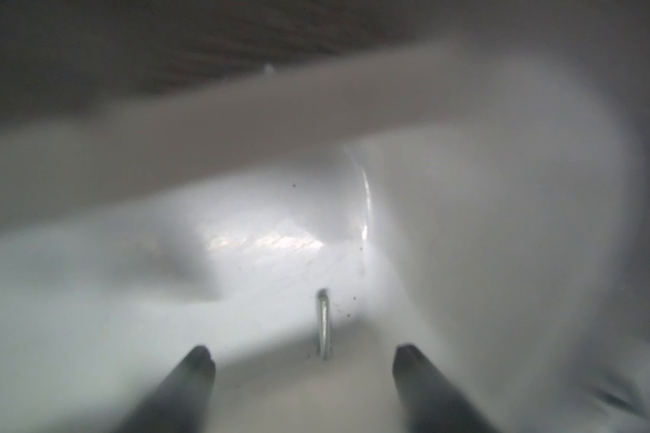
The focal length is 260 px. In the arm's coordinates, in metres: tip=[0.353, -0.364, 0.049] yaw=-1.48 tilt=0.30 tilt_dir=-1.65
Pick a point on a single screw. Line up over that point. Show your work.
Single screw: pixel (323, 329)
Going straight down, the gripper lands at: (277, 307)
Gap right in the picture ~ 0.024 m
Gap up in the picture ~ -0.022 m
Picture right, in the arm's axes = (cos(yaw), sin(yaw)) = (cos(-1.48), sin(-1.48)) = (0.091, -0.996)
Picture up, in the arm's axes = (-sin(yaw), cos(yaw)) = (0.996, 0.091)
Move = gap right * picture right + gap up * picture up = 0.024 * (0.091, -0.996) + (-0.022) * (0.996, 0.091) = (-0.020, -0.026) m
New position = tip + move = (0.353, -0.364) + (-0.020, -0.026) = (0.333, -0.390) m
Length of the move = sqrt((-0.020)**2 + (-0.026)**2) = 0.033 m
Lined up to begin with (within 0.02 m)? 0.033 >= 0.02, so no
